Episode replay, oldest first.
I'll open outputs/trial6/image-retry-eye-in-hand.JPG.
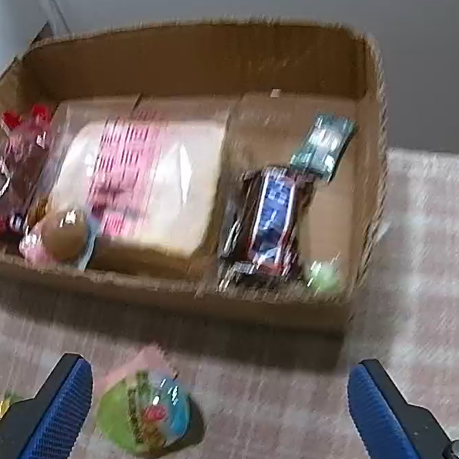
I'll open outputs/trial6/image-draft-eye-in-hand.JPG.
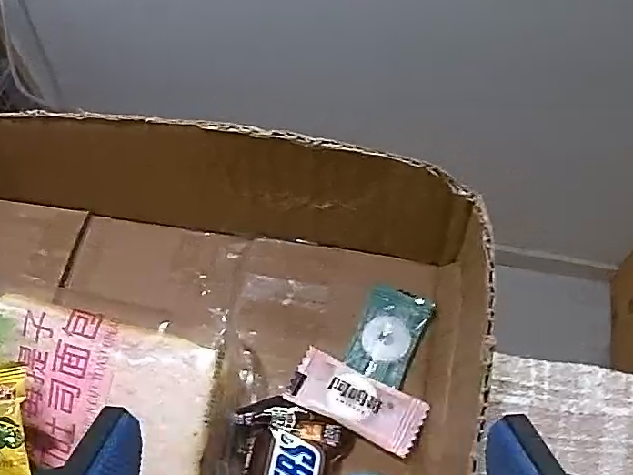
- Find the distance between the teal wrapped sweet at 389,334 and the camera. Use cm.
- approximately 21.1cm
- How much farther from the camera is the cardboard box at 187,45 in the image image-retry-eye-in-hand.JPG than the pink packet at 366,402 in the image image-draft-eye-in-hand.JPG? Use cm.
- 5.8cm
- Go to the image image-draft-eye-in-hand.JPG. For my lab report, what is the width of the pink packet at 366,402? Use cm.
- approximately 2.0cm
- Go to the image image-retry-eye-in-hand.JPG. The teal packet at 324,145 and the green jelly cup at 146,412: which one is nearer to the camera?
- the green jelly cup
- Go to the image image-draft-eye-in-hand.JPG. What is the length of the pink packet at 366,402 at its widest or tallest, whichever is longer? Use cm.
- approximately 4.9cm
